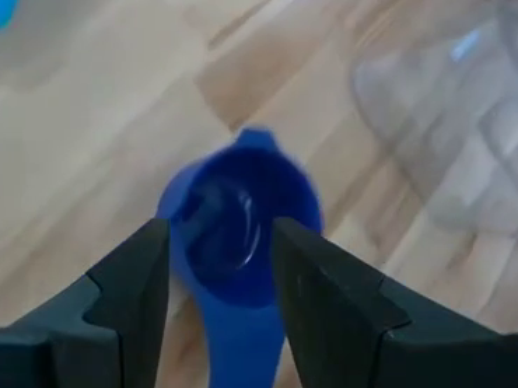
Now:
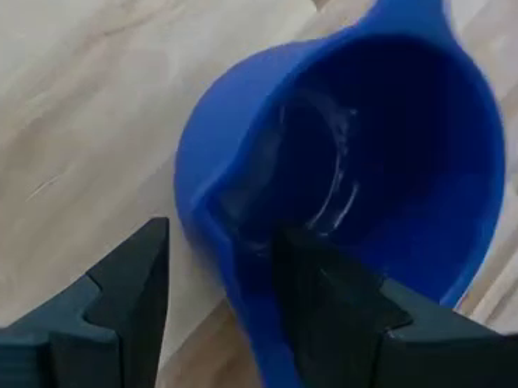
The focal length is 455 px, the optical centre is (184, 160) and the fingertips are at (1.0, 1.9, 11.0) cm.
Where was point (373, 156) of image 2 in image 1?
[265, 217]
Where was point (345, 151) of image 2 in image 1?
[249, 217]
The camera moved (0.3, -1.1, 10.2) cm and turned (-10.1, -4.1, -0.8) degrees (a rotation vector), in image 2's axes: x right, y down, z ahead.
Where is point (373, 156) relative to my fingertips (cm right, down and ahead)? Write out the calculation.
Match in image 1: (265, 217)
Lens distortion: small
Corrected for the turn = (265, 217) rotated by (10.1, 4.1, 0.8) degrees = (298, 138)
Shift in x = 298 - 373 = -75 px
Pixels from centre = 298 - 184 = 114 px
Depth = (focal length · move right - pixels from centre · move ahead) / shift = (455 · 0.3 - 114 · 10.2) / (-75) = (136.5 - 1162.8) / (-75) = -1026.3 / (-75) = 13.7 cm
Right of the camera = (x - centre x) · depth / focal length = (373 - 184) · 13.7 / 455 = 5.7 cm
Down from the camera = (y - centre y) · depth / focal length = (156 - 160) · 13.7 / 455 = -0.1 cm
From the fingertips = (right, down, depth) - fingertips = (5.7, -0.1, 13.7) - (1.0, 1.9, 11.0) = (4.7, -2.0, 2.7) cm
Between the fingers? no
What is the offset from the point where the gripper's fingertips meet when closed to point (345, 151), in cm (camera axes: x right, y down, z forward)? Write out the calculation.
Match in image 1: (249, 217)
Lens distortion: small
Corrected for the turn = (249, 217) rotated by (10.1, 4.1, 0.8) degrees = (282, 138)
Shift in x = 282 - 345 = -63 px
Pixels from centre = 282 - 184 = 98 px
Depth = (focal length · move right - pixels from centre · move ahead) / shift = (455 · 0.3 - 98 · 10.2) / (-63) = (136.5 - 999.6) / (-63) = -863.1 / (-63) = 13.7 cm
Right of the camera = (x - centre x) · depth / focal length = (345 - 184) · 13.7 / 455 = 4.8 cm
Down from the camera = (y - centre y) · depth / focal length = (151 - 160) · 13.7 / 455 = -0.3 cm
From the fingertips = (right, down, depth) - fingertips = (4.8, -0.3, 13.7) - (1.0, 1.9, 11.0) = (3.8, -2.2, 2.7) cm
Between the fingers? no
